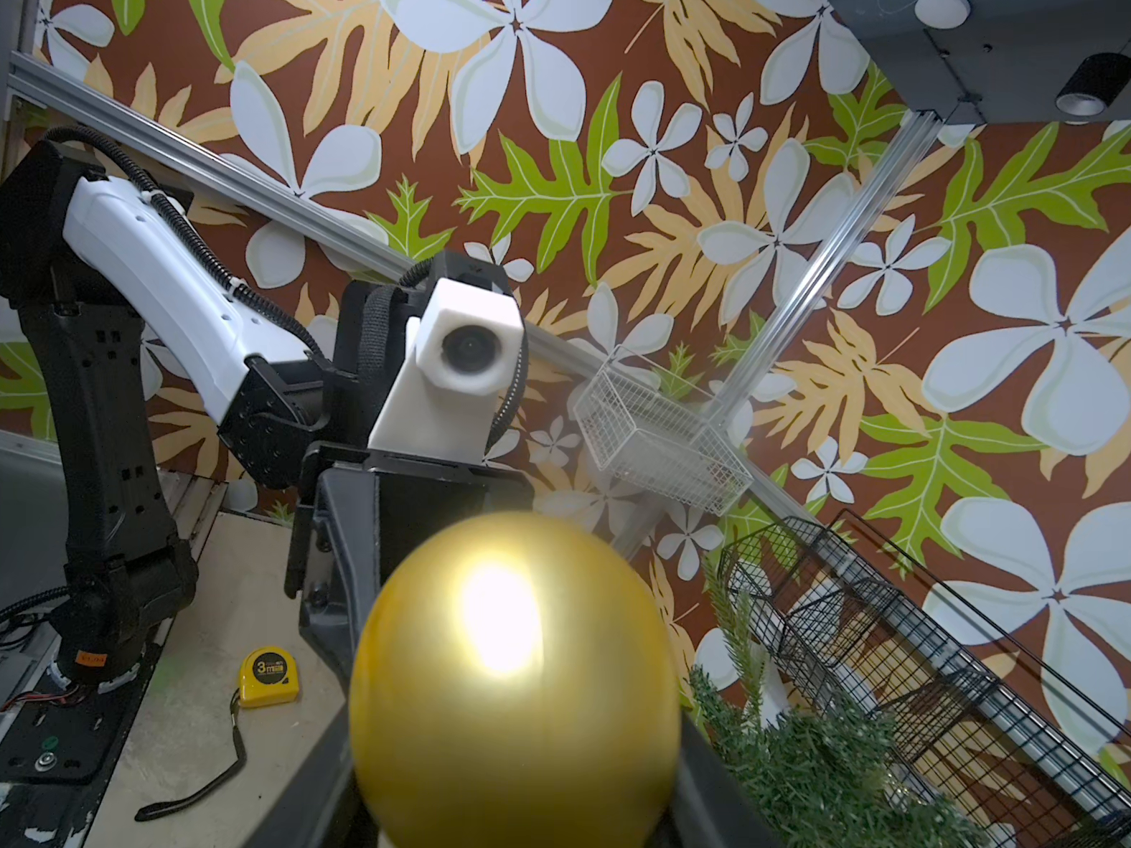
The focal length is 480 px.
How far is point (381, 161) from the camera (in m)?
0.578
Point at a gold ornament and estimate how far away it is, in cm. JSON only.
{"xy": [515, 704], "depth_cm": 6.5}
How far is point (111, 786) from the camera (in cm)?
40.2
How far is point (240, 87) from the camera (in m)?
0.512
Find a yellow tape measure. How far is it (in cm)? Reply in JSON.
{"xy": [271, 668], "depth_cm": 52.1}
